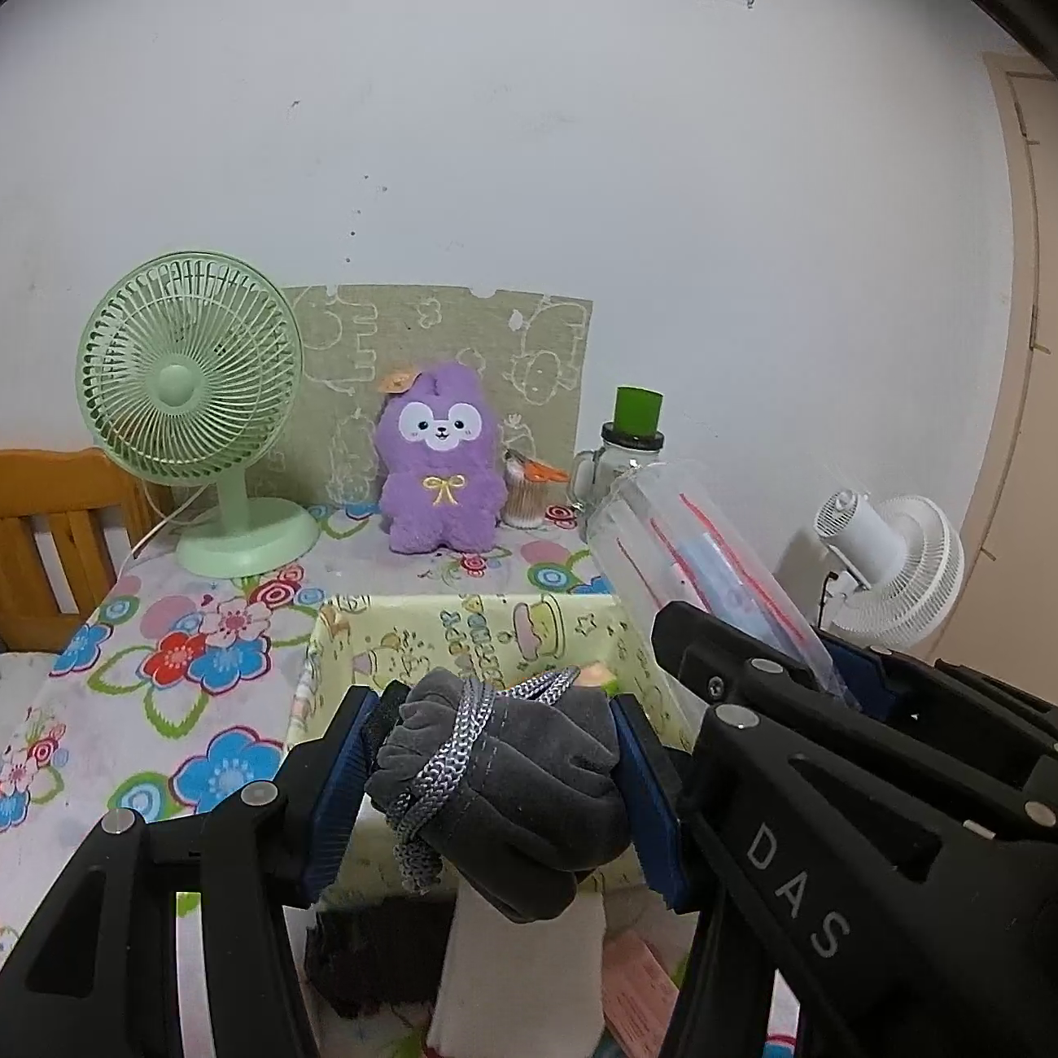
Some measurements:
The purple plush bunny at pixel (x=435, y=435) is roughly 12 centimetres across.
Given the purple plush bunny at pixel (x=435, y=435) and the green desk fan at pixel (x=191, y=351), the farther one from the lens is the purple plush bunny.
